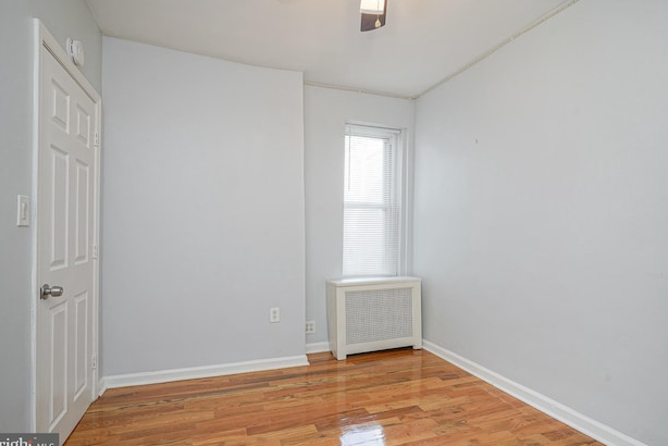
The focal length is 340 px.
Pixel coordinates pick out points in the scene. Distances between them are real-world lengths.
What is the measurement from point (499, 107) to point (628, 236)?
1.29 meters

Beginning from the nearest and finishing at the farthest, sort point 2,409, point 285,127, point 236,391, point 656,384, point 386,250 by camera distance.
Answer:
point 2,409 → point 656,384 → point 236,391 → point 285,127 → point 386,250

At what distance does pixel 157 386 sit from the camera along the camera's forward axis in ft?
8.27

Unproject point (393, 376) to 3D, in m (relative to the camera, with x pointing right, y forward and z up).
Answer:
(0.48, 2.73, -1.26)

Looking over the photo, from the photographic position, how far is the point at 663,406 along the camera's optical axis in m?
1.64

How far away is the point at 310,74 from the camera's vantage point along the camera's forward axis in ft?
10.2

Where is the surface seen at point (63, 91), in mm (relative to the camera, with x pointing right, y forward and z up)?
(-1450, 1796, 702)

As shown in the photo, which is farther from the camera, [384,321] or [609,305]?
[384,321]

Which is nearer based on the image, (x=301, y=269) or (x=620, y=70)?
(x=620, y=70)

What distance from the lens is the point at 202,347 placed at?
2713 mm

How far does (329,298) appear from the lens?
10.7 ft

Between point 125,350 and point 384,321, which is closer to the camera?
point 125,350

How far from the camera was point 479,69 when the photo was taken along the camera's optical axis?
2.80 metres

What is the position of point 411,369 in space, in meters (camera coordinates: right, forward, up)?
(0.67, 2.88, -1.26)

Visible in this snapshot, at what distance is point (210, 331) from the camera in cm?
274

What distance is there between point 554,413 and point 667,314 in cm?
93

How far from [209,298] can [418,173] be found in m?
2.39

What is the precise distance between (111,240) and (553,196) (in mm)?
3105

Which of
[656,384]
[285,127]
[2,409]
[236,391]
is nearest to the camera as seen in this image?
[2,409]

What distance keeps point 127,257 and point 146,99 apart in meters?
1.22

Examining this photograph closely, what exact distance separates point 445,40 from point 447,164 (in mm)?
1061

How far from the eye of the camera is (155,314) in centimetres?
259

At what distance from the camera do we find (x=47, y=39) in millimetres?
1561
